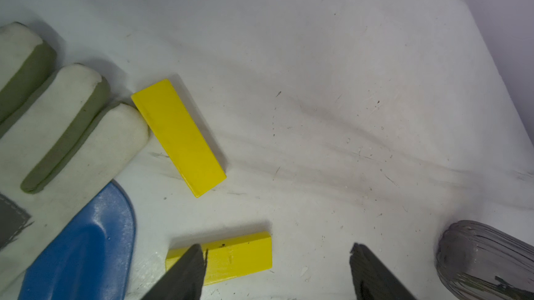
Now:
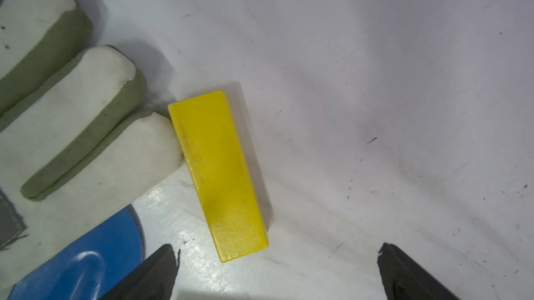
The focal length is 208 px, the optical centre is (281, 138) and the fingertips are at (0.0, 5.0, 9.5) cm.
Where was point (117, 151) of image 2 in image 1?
[98, 137]
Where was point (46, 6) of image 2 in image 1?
[21, 43]
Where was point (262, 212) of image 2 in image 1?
[218, 160]
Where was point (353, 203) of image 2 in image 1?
[278, 138]
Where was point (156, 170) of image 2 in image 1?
[131, 143]
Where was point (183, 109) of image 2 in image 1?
[142, 95]
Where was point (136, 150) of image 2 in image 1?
[112, 133]
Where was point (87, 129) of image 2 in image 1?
[72, 124]
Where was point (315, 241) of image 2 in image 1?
[260, 171]
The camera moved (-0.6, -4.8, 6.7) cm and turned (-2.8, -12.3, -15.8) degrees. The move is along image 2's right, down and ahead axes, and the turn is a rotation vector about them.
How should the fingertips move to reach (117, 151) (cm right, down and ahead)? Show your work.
In image 1: (98, 137)
Lens distortion: small
Corrected for the turn = (98, 137) rotated by (2.8, 12.3, 15.8) degrees = (171, 90)
Parallax in y = 90 − 151 = -61 px
Pixels from centre = 90 − 138 = -48 px
Depth = (focal length × move down − pixels from centre × move ahead) ÷ parallax = (208 × (-4.8) − (-48) × 6.7) ÷ (-61) = (-998.4 − (-321.6)) ÷ (-61) = -676.8 ÷ (-61) = 11.1 cm
Right of the camera = (x − centre x) × depth ÷ focal length = (117 − 281) × 11.1 ÷ 208 = -8.8 cm
Down from the camera = (y − centre y) × depth ÷ focal length = (151 − 138) × 11.1 ÷ 208 = 0.7 cm
From the fingertips = (right, down, depth) − fingertips = (-8.8, 0.7, 11.1) − (0.0, 5.0, 9.5) = (-8.8, -4.3, 1.6) cm
Between the fingers? no
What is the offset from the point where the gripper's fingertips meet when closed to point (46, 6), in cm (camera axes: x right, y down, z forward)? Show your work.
In image 1: (21, 43)
Lens distortion: small
Corrected for the turn = (21, 43) rotated by (2.8, 12.3, 15.8) degrees = (135, -2)
Parallax in x = 135 − 46 = 89 px
Pixels from centre = 135 − 281 = -146 px
Depth = (focal length × move right − pixels from centre × move ahead) ÷ parallax = (208 × (-0.6) − (-146) × 6.7) ÷ 89 = (-124.8 − (-978.2)) ÷ 89 = 853.4 ÷ 89 = 9.6 cm
Right of the camera ≈ -10.9 cm
Down from the camera ≈ -5.8 cm
From the fingertips = (right, down, depth) − fingertips = (-10.9, -5.8, 9.6) − (0.0, 5.0, 9.5) = (-10.9, -10.8, 0.1) cm
Between the fingers? no
